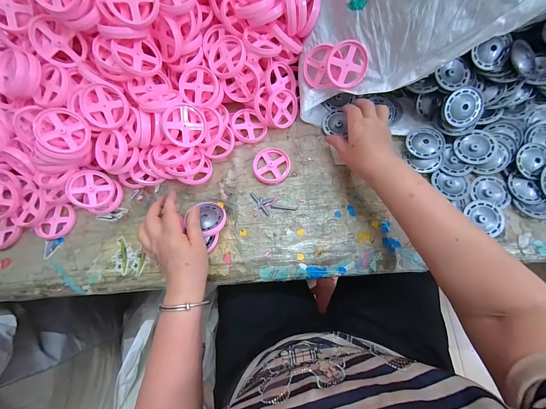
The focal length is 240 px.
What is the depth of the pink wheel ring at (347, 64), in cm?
37.2
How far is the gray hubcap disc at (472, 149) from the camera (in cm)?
37.6
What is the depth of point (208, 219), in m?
0.37
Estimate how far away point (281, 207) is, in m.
0.39
